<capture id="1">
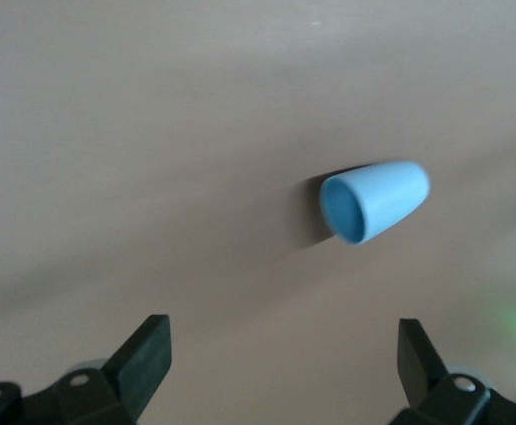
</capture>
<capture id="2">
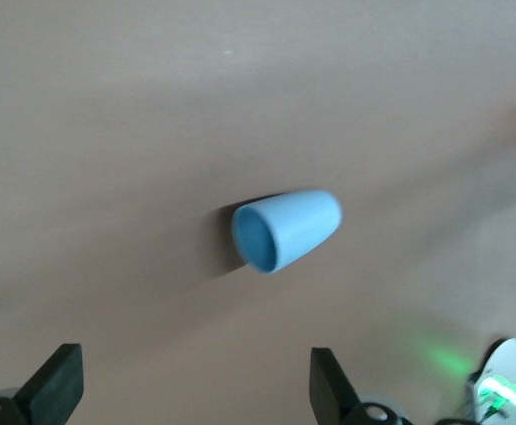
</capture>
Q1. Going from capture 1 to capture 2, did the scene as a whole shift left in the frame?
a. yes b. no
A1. a.

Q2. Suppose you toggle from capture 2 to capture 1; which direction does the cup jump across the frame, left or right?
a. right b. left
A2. a.

